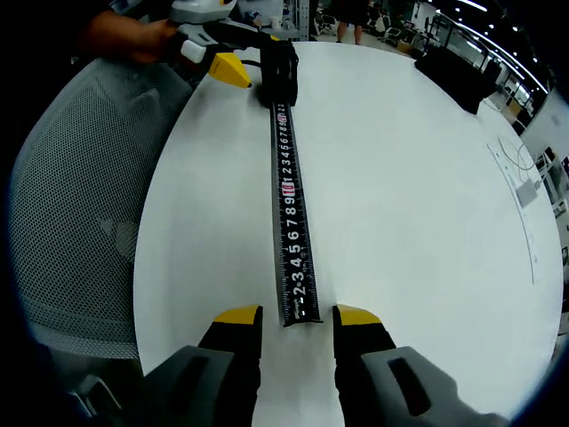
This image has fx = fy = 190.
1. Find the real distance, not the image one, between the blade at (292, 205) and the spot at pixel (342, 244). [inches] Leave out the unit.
2.0
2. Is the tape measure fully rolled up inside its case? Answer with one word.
No
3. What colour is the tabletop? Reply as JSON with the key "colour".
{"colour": "white"}
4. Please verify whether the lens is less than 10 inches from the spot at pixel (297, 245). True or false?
True
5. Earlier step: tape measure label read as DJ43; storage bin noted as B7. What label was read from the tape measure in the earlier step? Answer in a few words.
The label was DJ43
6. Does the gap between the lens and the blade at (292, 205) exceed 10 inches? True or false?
False
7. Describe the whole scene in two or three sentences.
A gripper with two dark fingers and yellow pads is over a white tabletop, with the end of an extended black tape measure between its fingers. At the far end of the tape, a hand is holding another device with a yellow part near the tape's case. A mesh chair is on the left, and a room with bright ceiling lights is in the background.
